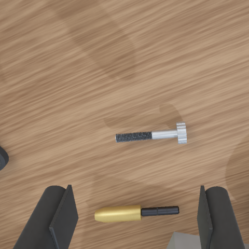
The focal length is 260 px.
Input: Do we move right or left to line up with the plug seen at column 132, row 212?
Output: Left, as far as I can tell.
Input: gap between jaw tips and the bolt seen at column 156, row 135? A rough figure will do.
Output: The gap is 5 cm.
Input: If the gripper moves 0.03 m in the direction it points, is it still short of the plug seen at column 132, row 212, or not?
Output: yep
